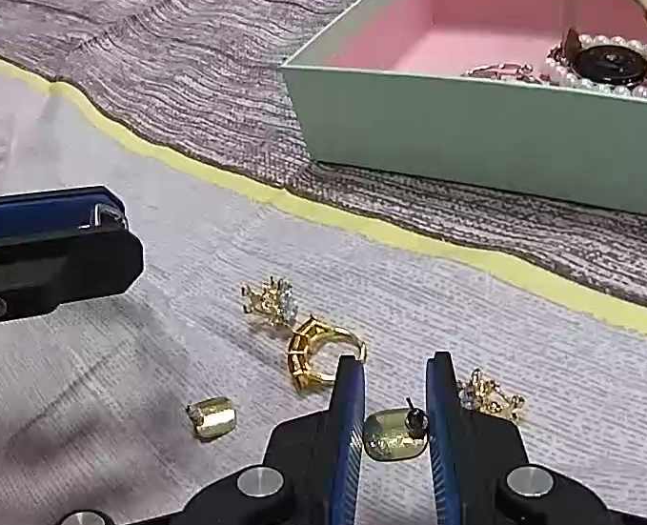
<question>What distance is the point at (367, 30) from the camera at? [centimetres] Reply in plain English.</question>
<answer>Close to 27cm.</answer>
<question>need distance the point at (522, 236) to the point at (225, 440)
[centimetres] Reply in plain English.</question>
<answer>About 12cm apart.</answer>
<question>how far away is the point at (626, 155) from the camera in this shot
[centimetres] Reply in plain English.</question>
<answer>That's 17cm.</answer>
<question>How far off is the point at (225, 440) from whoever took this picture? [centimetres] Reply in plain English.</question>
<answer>I'd say 17cm.</answer>
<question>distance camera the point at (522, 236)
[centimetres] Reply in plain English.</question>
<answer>Its depth is about 20cm.</answer>
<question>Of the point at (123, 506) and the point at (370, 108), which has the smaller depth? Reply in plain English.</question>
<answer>The point at (123, 506) is closer.</answer>
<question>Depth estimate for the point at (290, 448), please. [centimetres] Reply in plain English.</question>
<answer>9cm, roughly.</answer>
